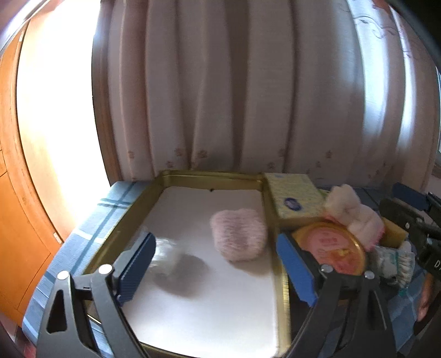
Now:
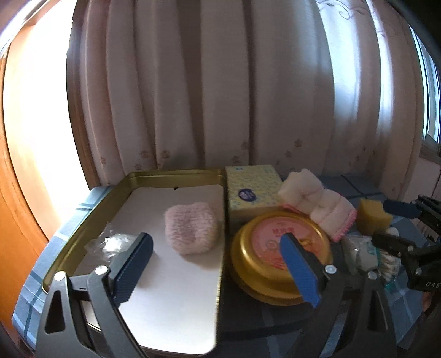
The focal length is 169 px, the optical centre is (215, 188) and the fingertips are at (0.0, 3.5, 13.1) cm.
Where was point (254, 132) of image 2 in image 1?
[291, 140]
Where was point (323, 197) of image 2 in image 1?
[360, 212]
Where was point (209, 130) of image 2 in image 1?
[249, 134]
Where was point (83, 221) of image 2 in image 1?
[116, 220]
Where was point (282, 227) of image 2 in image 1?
[327, 237]
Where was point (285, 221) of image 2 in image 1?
[328, 232]
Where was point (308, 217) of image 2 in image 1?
[346, 229]
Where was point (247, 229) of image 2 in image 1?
[300, 238]
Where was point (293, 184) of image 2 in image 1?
[338, 198]
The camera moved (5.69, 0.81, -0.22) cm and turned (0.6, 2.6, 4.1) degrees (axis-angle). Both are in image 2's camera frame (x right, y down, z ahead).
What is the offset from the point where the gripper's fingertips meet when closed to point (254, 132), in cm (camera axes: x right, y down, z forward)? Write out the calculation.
Match in image 1: (291, 140)
Lens distortion: too large to triangulate
Depth by eye ≈ 33.1 cm
Right of the camera ≈ 8.0 cm
Down from the camera ≈ -11.6 cm
From the fingertips = (right, down, depth) − fingertips = (8.0, -11.6, 33.1) − (0.0, 3.5, 13.1) = (8.0, -15.1, 20.0) cm
Would the fingertips close on that exact spot? no
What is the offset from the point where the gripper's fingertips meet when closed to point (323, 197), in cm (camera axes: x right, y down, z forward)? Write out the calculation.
Match in image 1: (360, 212)
Lens distortion: too large to triangulate
Depth by eye ≈ 16.5 cm
Right of the camera ≈ 12.4 cm
Down from the camera ≈ 1.1 cm
From the fingertips = (right, down, depth) − fingertips = (12.4, 1.1, 16.5) − (0.0, 3.5, 13.1) = (12.4, -2.4, 3.4) cm
Would the fingertips close on that exact spot? no
